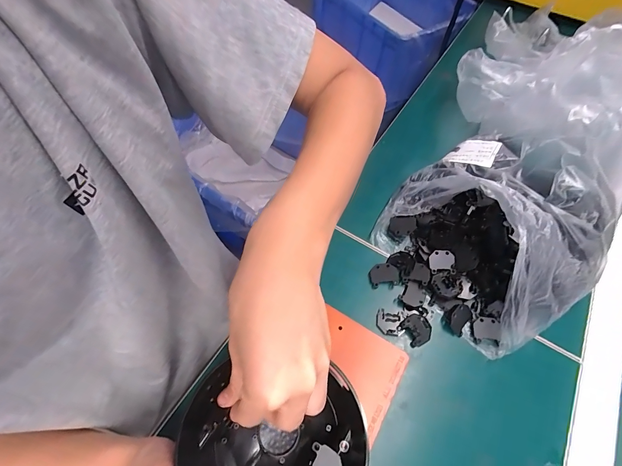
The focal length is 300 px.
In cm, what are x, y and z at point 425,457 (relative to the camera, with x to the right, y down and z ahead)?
(11.3, 22.1, 30.0)

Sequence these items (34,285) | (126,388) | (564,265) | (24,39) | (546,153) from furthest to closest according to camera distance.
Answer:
(546,153), (564,265), (126,388), (34,285), (24,39)

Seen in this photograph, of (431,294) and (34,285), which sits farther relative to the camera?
(431,294)

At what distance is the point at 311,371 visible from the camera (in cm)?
18.7

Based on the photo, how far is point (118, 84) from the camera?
19.0 cm

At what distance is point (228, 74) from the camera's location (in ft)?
0.737

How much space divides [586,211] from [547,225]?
0.070 m

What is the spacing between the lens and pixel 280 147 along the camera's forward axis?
101.4 centimetres

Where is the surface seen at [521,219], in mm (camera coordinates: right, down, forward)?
(216, -14, 312)

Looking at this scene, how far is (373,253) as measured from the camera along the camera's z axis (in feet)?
1.334

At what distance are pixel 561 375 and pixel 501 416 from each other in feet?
0.280

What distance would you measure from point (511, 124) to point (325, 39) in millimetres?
306

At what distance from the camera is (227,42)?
0.712 ft

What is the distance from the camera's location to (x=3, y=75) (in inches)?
5.80

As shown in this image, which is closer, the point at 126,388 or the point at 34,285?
the point at 34,285

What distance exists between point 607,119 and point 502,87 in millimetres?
166

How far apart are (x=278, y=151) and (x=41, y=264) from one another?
2.876 feet

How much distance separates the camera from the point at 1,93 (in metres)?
0.150

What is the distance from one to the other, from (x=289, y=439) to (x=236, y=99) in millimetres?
297

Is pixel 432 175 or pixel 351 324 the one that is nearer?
pixel 351 324

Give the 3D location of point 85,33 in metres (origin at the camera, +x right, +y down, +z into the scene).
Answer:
(-0.122, -0.108, 0.165)

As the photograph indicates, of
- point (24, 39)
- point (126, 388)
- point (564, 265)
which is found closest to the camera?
point (24, 39)

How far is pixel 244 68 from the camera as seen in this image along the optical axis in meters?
0.231
